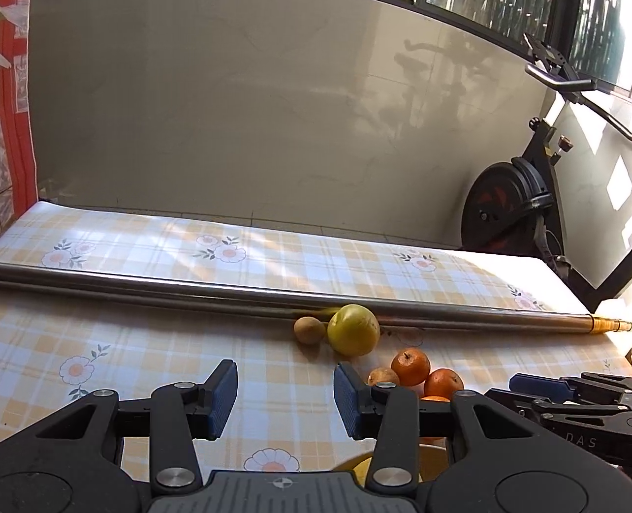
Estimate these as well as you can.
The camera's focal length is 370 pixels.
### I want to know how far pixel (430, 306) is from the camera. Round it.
0.38 metres

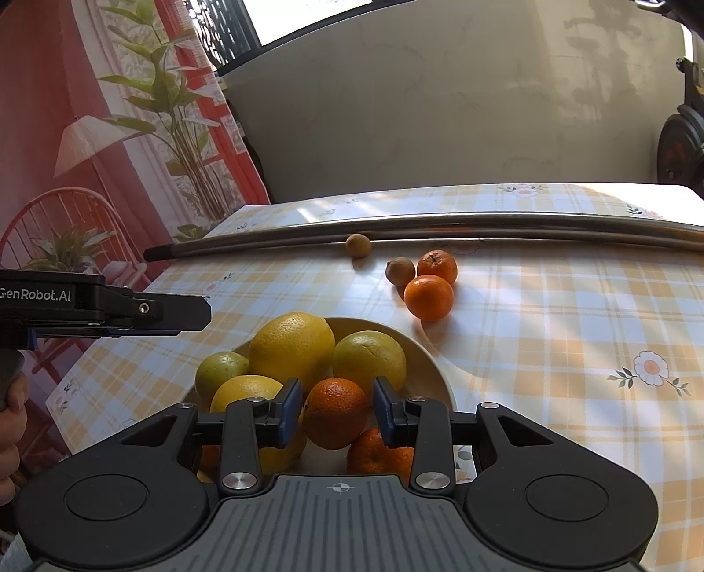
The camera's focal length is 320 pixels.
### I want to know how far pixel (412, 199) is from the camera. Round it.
0.46 metres

